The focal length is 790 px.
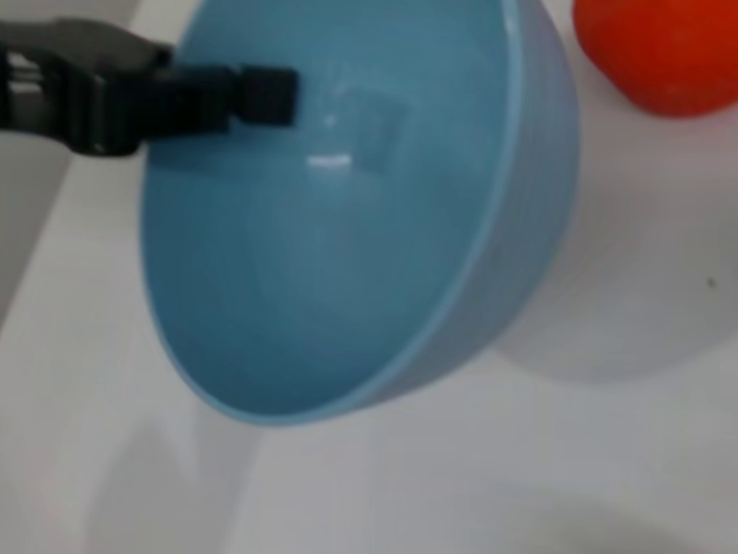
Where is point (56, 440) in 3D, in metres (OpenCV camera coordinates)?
(-0.205, 0.108, 0.530)

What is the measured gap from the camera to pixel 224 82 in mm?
283

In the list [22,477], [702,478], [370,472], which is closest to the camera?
[702,478]

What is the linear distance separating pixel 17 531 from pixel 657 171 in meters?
0.459

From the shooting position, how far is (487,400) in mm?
297

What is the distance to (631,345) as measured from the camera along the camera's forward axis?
26.4 cm

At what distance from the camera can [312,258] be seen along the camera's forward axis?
307 millimetres

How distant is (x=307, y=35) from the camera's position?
0.965 feet

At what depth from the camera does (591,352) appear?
27.4 centimetres

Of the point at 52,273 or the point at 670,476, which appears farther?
the point at 52,273

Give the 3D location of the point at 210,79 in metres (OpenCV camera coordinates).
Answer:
(-0.055, -0.069, 0.279)

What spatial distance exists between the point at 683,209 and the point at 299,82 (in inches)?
5.79

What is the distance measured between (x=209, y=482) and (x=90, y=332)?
0.658 ft

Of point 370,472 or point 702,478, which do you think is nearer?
point 702,478

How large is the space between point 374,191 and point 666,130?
0.357 feet

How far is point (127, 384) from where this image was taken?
492 millimetres

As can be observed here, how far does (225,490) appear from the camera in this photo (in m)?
0.388

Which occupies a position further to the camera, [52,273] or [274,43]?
[52,273]

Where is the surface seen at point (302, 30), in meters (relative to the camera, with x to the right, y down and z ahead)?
(-0.024, -0.090, 0.294)

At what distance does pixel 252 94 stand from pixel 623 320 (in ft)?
0.514

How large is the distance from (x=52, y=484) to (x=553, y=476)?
14.46 inches

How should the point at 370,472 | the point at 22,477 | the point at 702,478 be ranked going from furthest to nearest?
1. the point at 22,477
2. the point at 370,472
3. the point at 702,478

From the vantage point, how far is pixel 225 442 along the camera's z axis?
1.318 ft
